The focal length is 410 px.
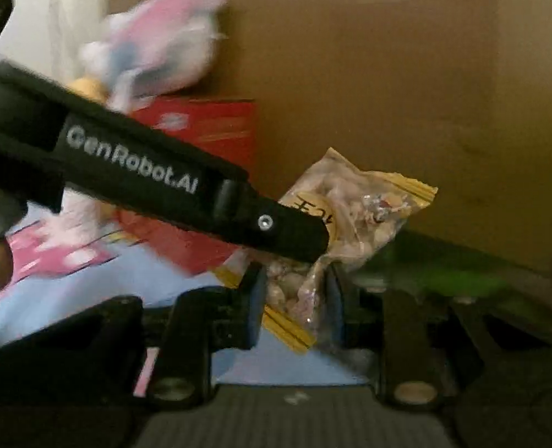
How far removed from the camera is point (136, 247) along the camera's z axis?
489 millimetres

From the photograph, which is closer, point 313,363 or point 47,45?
point 313,363

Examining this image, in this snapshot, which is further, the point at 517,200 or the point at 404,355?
the point at 517,200

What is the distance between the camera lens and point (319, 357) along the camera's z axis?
29.8cm

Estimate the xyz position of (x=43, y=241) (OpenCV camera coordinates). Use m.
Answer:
(-0.299, 0.029, 0.472)

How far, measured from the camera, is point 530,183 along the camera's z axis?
323mm

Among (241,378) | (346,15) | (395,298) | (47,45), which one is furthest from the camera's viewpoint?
(47,45)

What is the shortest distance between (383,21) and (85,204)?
0.44m

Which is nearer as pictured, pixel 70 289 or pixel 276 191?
pixel 70 289

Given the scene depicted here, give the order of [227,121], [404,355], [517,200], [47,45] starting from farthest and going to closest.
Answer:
1. [47,45]
2. [227,121]
3. [517,200]
4. [404,355]

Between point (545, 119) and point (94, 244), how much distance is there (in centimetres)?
51.2

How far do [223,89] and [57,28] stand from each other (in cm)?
49.6

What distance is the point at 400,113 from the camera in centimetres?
38.6

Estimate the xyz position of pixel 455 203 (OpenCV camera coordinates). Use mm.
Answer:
(176, -17, 378)

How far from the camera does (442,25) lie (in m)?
0.33

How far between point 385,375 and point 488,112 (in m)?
0.34

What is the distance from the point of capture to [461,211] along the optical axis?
376 mm

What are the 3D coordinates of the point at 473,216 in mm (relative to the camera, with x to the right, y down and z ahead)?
(191, -4, 370)

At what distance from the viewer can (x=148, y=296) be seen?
377mm

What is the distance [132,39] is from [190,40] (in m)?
0.07

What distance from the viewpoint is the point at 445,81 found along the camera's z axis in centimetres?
34.6

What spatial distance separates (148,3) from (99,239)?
1.027 feet

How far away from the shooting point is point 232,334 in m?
0.09
